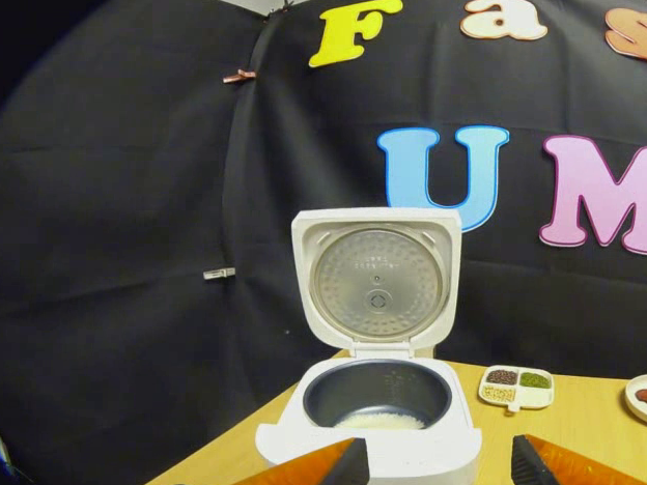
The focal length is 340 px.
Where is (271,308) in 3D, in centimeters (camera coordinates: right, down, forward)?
(-17.3, 22.6, 103.0)

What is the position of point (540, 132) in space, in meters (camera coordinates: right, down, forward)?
(0.476, -0.326, 0.626)

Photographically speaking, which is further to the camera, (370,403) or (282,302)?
(282,302)

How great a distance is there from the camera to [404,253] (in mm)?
456

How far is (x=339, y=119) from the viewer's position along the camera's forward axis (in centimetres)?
89.1

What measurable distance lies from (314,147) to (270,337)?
26.27 inches

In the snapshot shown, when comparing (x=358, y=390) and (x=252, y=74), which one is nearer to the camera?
(x=358, y=390)

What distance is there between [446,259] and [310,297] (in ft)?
0.716

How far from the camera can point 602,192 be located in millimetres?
546

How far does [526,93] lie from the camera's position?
2.084 ft

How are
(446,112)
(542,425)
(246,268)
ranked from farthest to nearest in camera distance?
(246,268) > (446,112) > (542,425)

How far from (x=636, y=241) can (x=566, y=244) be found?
0.179 meters

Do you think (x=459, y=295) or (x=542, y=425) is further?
(x=459, y=295)

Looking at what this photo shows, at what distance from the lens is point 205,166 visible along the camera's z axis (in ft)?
3.195

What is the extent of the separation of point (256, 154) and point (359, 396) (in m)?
0.843

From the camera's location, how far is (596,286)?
561 millimetres

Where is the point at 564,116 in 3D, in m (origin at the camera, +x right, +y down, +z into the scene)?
(0.524, -0.379, 0.588)

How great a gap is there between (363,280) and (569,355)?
1.933 ft

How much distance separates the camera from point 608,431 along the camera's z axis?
324 mm

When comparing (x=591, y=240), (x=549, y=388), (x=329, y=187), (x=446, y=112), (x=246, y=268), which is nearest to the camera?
(x=549, y=388)

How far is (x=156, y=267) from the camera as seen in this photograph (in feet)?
2.844

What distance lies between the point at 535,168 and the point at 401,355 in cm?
56.7

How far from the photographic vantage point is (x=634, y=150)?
49.1 cm
